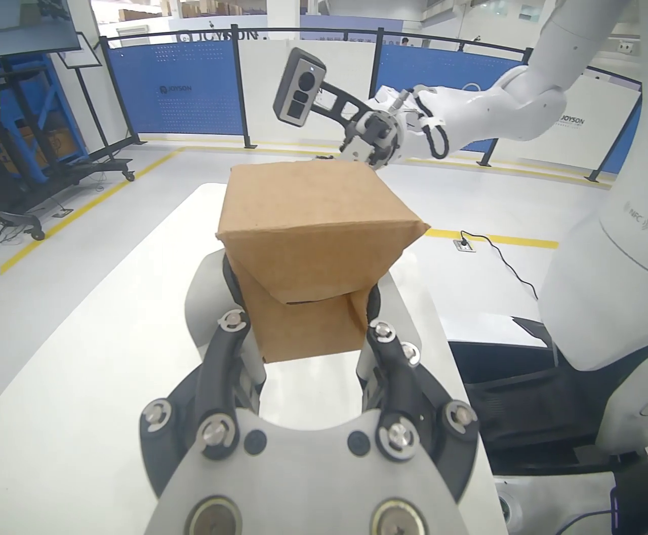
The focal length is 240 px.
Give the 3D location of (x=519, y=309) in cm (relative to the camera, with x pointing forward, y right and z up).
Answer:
(121.1, 109.6, -19.2)

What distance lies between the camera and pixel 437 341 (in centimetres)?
37.6

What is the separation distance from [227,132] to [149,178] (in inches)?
48.42

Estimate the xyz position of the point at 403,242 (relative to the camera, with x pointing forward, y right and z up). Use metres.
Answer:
(0.092, 0.036, 0.011)

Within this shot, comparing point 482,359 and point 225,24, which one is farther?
point 225,24

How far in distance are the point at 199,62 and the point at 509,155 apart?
3796 mm

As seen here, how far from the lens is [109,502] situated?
8.10 inches

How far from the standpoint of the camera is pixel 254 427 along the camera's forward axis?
6.1 cm

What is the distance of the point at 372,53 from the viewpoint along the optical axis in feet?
7.565

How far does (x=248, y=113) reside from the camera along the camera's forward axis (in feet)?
9.252

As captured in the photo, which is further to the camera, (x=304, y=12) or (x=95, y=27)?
(x=304, y=12)

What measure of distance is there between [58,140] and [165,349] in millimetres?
3201

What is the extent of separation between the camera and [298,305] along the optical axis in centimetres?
11.4

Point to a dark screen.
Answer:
(35, 23)

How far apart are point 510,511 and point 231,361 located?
0.627 metres

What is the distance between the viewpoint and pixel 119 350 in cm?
32.6

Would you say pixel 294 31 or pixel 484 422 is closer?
pixel 484 422

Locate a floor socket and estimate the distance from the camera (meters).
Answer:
(466, 246), 1.605 meters

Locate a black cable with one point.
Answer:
[506, 266]

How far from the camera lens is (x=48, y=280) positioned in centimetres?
124.3
